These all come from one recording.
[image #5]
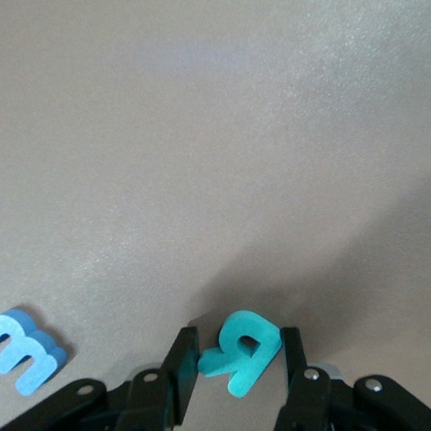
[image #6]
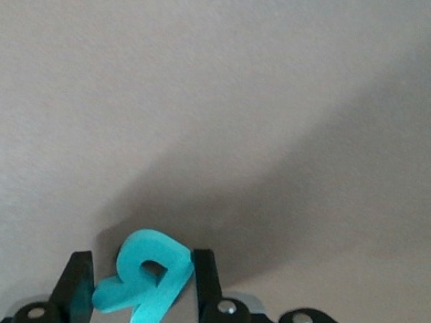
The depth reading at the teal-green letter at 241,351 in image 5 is 15 cm.
